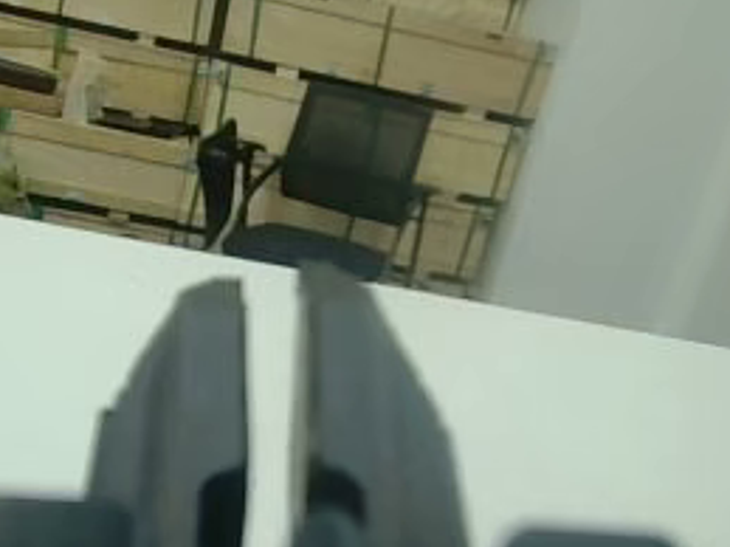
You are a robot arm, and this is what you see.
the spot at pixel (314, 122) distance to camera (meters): 2.6
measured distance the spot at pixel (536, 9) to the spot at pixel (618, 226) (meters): 0.8
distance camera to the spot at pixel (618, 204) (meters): 2.8
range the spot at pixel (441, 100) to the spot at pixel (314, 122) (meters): 0.5
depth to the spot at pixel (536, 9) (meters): 3.0
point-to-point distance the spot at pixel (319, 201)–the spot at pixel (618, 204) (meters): 0.9
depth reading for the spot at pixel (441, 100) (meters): 2.9
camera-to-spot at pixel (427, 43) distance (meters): 2.9
